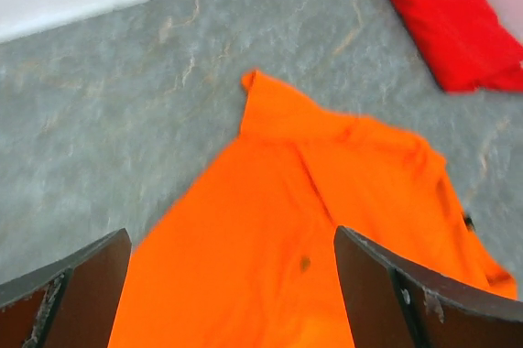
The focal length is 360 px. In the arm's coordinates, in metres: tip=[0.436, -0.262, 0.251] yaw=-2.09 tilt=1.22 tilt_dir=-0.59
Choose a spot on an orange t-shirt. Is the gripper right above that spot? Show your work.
Orange t-shirt: pixel (231, 323)
Spot straight below the gripper: (192, 285)
Gap right in the image ≈ 0.041 m
Gap up in the image ≈ -0.038 m
Image right, in the arm's axes = (cos(yaw), sin(yaw)) = (cos(-2.09), sin(-2.09)) = (-0.496, -0.868)
Image up, in the arm's axes = (-sin(yaw), cos(yaw)) = (0.868, -0.496)
Move = gap right · image right + gap up · image up = 0.041 · (-0.496, -0.868) + (-0.038) · (0.868, -0.496) = (-0.053, -0.017) m
Goal = tip + move = (0.436, -0.262) + (-0.053, -0.017) = (0.383, -0.279) m
Length of the move = √((-0.053)² + (-0.017)²) = 0.056 m
Lined up (within 0.02 m)? 0.056 ≥ 0.02, so no
